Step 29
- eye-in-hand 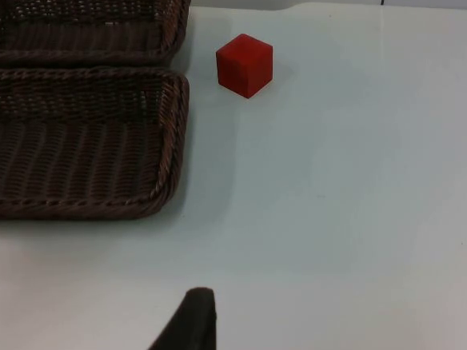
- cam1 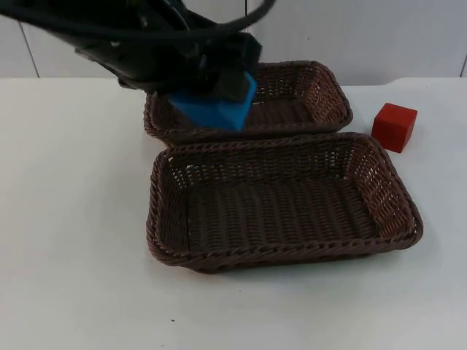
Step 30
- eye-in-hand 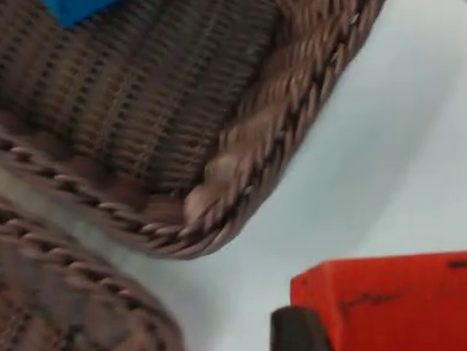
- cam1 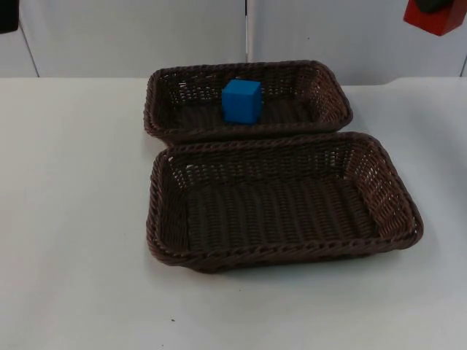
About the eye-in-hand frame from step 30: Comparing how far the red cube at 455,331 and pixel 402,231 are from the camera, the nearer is the red cube at 455,331.
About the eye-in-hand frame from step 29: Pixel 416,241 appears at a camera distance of 45.2 cm.
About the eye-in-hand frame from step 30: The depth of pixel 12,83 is 36.7 cm.
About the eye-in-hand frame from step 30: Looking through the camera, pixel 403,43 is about 39.7 cm away.
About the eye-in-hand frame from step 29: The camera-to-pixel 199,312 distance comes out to 9.9 cm.
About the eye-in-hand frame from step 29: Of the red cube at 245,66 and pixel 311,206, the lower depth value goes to pixel 311,206.
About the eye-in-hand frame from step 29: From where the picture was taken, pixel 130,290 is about 42.9 cm away.
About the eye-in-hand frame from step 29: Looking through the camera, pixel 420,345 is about 38.7 cm away.
